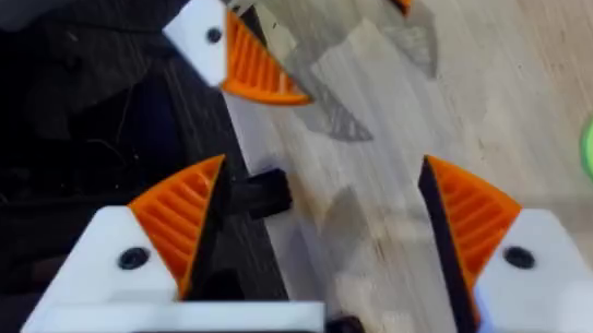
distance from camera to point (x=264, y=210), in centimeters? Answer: 42.7
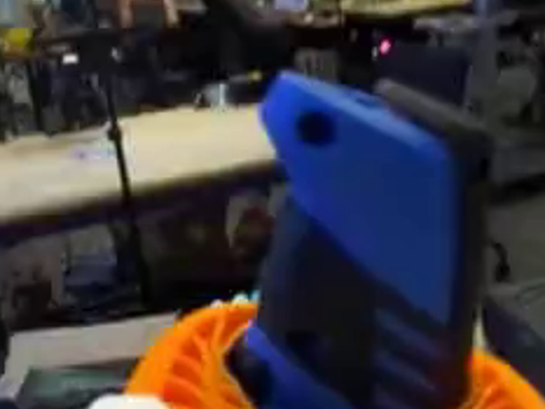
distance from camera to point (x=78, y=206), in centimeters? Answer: 153.8
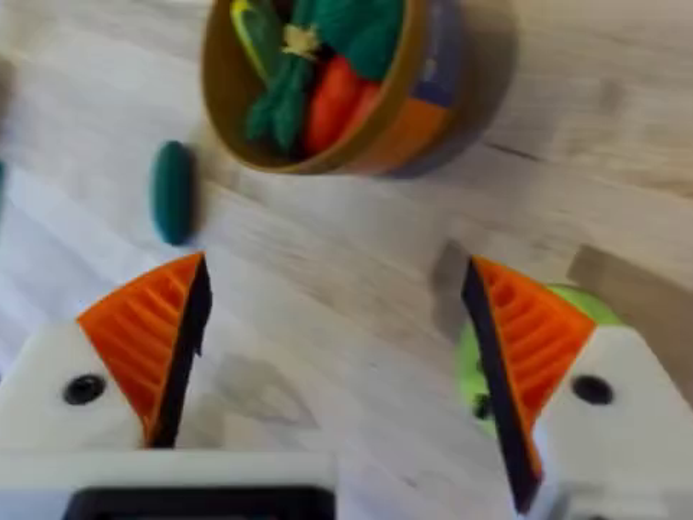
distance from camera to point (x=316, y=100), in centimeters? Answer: 30.4
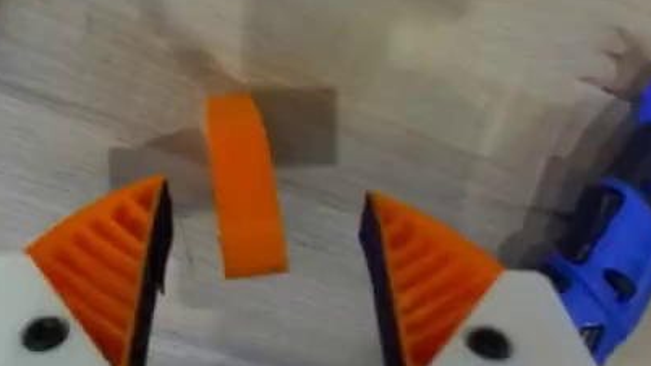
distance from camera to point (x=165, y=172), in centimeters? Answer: 24.8
